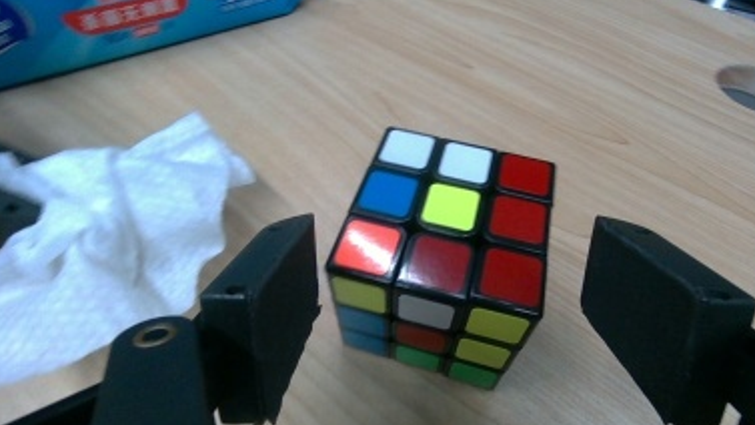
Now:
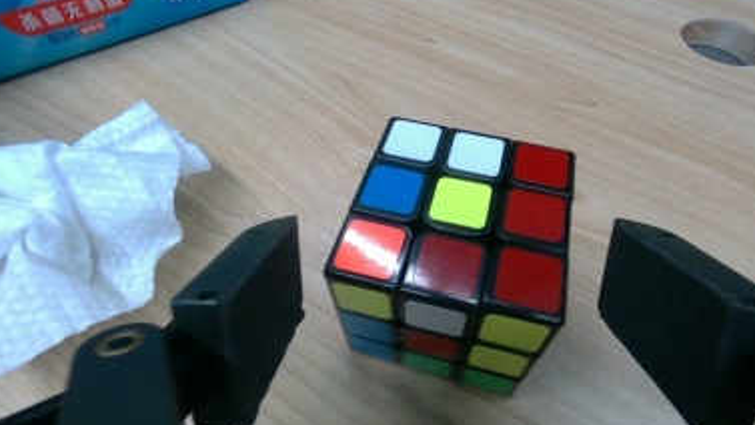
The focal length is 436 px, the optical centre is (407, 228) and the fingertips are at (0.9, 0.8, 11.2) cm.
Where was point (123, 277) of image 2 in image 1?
[165, 282]
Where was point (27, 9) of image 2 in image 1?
[89, 10]
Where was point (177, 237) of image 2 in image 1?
[220, 247]
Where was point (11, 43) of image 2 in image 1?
[70, 40]
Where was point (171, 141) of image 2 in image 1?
[219, 153]
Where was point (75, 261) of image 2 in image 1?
[123, 263]
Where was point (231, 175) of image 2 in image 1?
[272, 188]
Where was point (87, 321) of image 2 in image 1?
[133, 322]
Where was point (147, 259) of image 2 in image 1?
[190, 266]
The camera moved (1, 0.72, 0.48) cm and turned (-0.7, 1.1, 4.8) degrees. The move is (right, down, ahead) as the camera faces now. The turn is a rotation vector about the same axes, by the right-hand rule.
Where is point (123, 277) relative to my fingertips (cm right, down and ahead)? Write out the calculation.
Same point in image 1: (165, 282)
Lens distortion: small
Corrected for the turn = (165, 282) rotated by (0.7, -1.1, -4.8) degrees = (160, 298)
Parallax in x = 160 − 123 = 37 px
Pixels from centre = 160 − 407 = -247 px
Depth = (focal length × move right − pixels from centre × move ahead) ÷ parallax = (436 × 1 − (-247) × 0.48) ÷ 37 = (436 − (-118.56)) ÷ 37 = 554.56 ÷ 37 = 15.0 cm
Right of the camera = (x − centre x) × depth ÷ focal length = (123 − 407) × 15.0 ÷ 436 = -9.8 cm
Down from the camera = (y − centre y) × depth ÷ focal length = (277 − 228) × 15.0 ÷ 436 = 1.7 cm
From the fingertips = (right, down, depth) − fingertips = (-9.8, 1.7, 15.0) − (0.9, 0.8, 11.2) = (-10.7, 0.9, 3.8) cm
Between the fingers? no
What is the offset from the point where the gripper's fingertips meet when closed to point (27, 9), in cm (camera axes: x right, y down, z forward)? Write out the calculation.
Same point in image 1: (89, 10)
Lens distortion: small
Corrected for the turn = (89, 10) rotated by (0.7, -1.1, -4.8) degrees = (56, 28)
Parallax in x = 56 − 27 = 29 px
Pixels from centre = 56 − 407 = -351 px
Depth = (focal length × move right − pixels from centre × move ahead) ÷ parallax = (436 × 1 − (-351) × 0.48) ÷ 29 = (436 − (-168.48)) ÷ 29 = 604.48 ÷ 29 = 20.8 cm
Right of the camera ≈ -18.3 cm
Down from the camera ≈ -10.5 cm
From the fingertips = (right, down, depth) − fingertips = (-18.3, -10.5, 20.8) − (0.9, 0.8, 11.2) = (-19.2, -11.3, 9.6) cm
Between the fingers? no
